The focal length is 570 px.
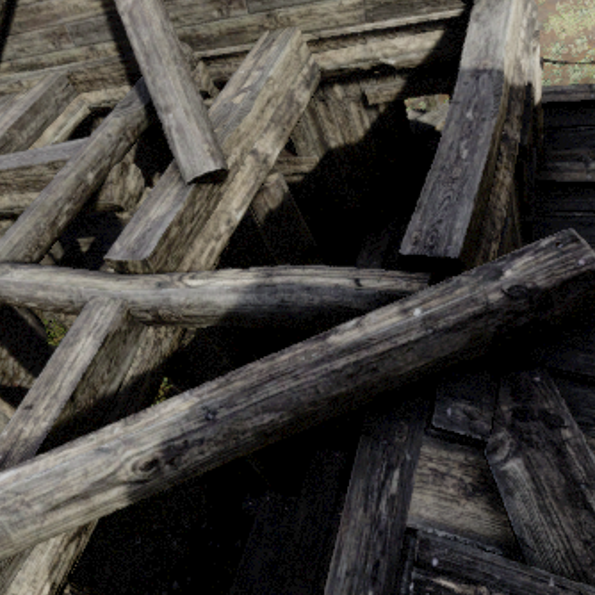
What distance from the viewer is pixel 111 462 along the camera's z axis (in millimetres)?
2925

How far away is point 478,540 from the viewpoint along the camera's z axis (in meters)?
2.58

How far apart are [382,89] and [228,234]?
3268mm

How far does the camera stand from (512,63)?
18.7 ft

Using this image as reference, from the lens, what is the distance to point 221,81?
8071 mm

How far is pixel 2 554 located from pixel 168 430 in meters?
1.16

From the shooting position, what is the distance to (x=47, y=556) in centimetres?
364

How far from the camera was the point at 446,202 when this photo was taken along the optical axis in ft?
13.4

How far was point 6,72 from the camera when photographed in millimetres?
9181

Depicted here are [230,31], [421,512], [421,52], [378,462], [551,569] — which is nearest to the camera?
[551,569]

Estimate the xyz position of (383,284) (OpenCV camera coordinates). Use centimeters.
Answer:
(53, -9, 359)

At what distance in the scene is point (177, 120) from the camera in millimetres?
5077

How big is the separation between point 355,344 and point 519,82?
4.11 meters

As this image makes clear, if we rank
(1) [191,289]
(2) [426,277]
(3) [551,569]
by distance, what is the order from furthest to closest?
(1) [191,289], (2) [426,277], (3) [551,569]

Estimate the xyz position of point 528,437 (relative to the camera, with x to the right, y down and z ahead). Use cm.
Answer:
(109, 67, 281)

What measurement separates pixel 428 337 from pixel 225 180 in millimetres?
3378

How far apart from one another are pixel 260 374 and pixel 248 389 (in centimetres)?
10

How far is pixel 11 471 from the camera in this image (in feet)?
10.1

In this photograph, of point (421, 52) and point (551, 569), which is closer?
point (551, 569)

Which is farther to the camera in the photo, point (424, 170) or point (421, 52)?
point (424, 170)

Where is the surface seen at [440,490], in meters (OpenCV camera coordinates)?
(0.66, 0.91, 2.73)

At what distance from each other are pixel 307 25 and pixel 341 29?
430 mm

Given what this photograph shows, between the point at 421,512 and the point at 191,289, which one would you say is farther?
the point at 191,289
